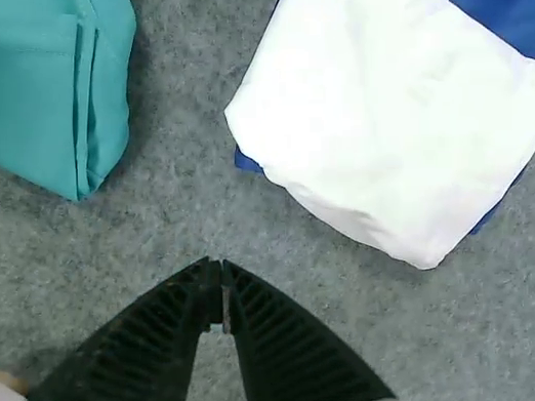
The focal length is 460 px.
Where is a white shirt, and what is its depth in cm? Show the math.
Location: (400, 126)
Edges: (265, 31), (533, 154)
Apparent span = √((533 − 265)² + (154 − 31)²) = 295 px
Real span ≈ 16.3 cm
Distance from the camera = focal length × real span ÷ apparent span = 460 × 16.3 ÷ 295 = 25.4 cm
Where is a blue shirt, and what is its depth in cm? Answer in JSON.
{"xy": [506, 12], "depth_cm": 27.0}
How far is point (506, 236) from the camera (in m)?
0.32
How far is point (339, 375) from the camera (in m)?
0.09
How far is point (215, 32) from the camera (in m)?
0.25
